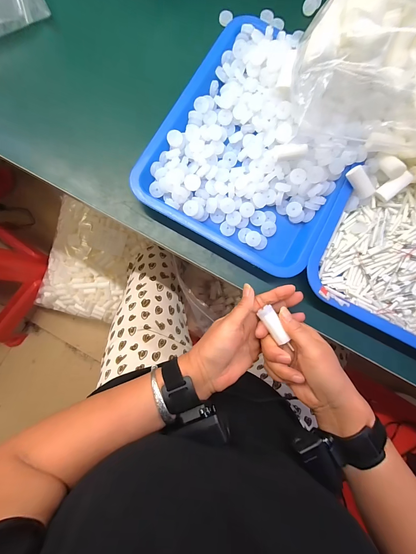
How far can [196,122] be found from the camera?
36.3cm

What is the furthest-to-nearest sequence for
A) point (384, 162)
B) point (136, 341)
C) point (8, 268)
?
point (8, 268) → point (136, 341) → point (384, 162)

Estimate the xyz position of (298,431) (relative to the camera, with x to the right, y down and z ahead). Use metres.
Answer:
(0.109, 0.187, 0.303)

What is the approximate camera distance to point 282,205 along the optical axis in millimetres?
363

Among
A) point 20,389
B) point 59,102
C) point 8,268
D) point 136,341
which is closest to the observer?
point 59,102

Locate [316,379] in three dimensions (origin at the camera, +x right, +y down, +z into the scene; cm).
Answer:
(11.8, 11.2, 27.4)

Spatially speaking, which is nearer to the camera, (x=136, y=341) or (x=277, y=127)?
(x=277, y=127)

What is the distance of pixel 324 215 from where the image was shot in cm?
33.8

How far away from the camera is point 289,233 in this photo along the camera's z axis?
365mm

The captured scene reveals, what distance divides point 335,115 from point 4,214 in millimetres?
1320

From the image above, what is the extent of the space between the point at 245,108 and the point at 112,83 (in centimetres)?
21.4

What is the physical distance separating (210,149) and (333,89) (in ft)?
0.533

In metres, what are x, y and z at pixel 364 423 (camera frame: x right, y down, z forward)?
(0.169, 0.159, 0.272)

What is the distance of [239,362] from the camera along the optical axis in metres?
0.312

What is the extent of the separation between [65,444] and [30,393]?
1.062 m

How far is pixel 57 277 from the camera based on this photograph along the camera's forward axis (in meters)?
0.875

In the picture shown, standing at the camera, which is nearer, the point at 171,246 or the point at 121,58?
the point at 171,246

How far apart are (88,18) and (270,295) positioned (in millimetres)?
517

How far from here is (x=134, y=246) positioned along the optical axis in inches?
34.20

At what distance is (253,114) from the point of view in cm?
35.6

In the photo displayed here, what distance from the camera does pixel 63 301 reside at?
2.940ft

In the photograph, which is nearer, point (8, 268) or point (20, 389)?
point (8, 268)

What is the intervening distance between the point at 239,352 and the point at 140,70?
1.494 ft
